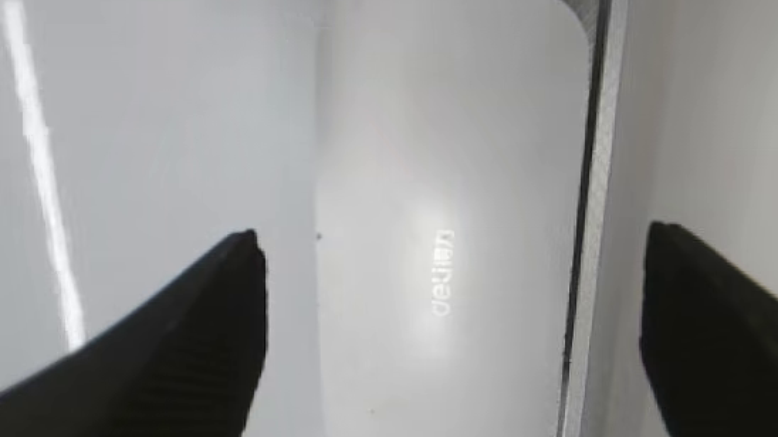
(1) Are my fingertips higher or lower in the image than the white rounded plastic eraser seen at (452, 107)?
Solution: Lower
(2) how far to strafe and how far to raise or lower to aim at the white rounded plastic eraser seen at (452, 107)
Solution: Right by 1 mm; up by 12 mm
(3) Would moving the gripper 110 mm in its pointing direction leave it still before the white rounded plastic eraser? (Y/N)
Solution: N
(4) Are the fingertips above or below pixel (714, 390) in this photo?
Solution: Above
